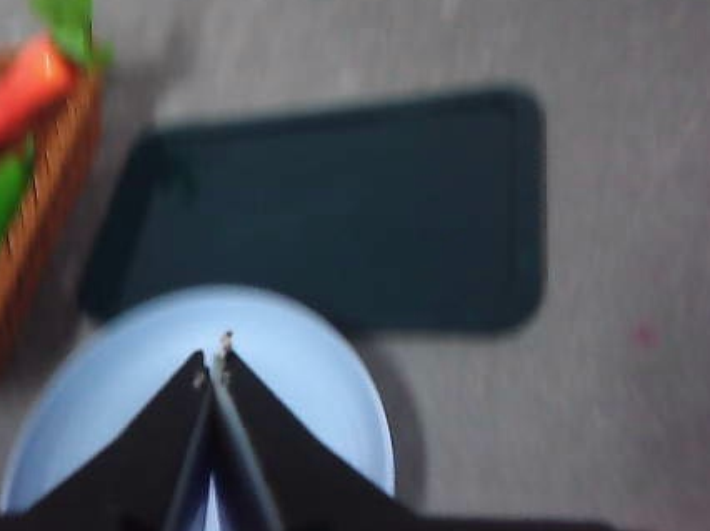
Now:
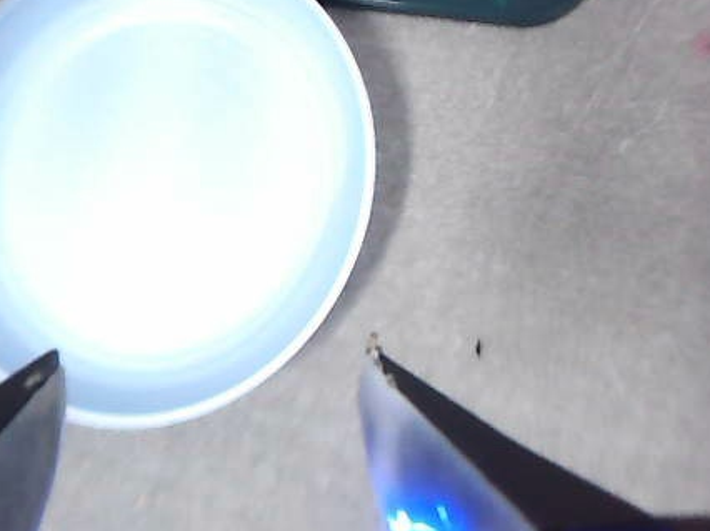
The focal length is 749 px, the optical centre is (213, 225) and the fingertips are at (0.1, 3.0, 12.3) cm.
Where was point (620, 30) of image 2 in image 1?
[570, 332]
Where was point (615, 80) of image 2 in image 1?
[576, 367]
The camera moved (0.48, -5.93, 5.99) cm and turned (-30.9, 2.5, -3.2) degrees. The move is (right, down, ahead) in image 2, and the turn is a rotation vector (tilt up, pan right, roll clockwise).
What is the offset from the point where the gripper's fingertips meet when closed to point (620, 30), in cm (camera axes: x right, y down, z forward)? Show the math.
In image 1: (570, 332)
Lens distortion: small
Corrected for the turn = (570, 332) rotated by (30.9, -2.5, 3.2) degrees = (557, -66)
Shift in y = -66 - 30 = -96 px
Pixels from centre = -66 - 225 = -291 px
Depth = (focal length * move down - pixels from centre * move ahead) / shift = (749 * (-5.93) - (-291) * 5.99) / (-96) = (-4441.57 - (-1743.09)) / (-96) = -2698.48 / (-96) = 28.1 cm
Right of the camera ~ 15.1 cm
Down from the camera ~ -7.3 cm
Offset = (right, down, depth) - fingertips = (15.1, -7.3, 28.1) - (0.1, 3.0, 12.3) = (15.0, -10.3, 15.8) cm
Between the fingers? no
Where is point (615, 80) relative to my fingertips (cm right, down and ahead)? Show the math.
In image 1: (576, 367)
Lens distortion: small
Corrected for the turn = (576, 367) rotated by (30.9, -2.5, 3.2) degrees = (552, -28)
Shift in y = -28 - 80 = -108 px
Pixels from centre = -28 - 225 = -253 px
Depth = (focal length * move down - pixels from centre * move ahead) / shift = (749 * (-5.93) - (-253) * 5.99) / (-108) = (-4441.57 - (-1515.47)) / (-108) = -2926.1 / (-108) = 27.1 cm
Right of the camera = (x - centre x) * depth / focal length = (615 - 213) * 27.1 / 749 = 14.5 cm
Down from the camera = (y - centre y) * depth / focal length = (80 - 225) * 27.1 / 749 = -5.2 cm
Offset = (right, down, depth) - fingertips = (14.5, -5.2, 27.1) - (0.1, 3.0, 12.3) = (14.4, -8.2, 14.8) cm
Between the fingers? no
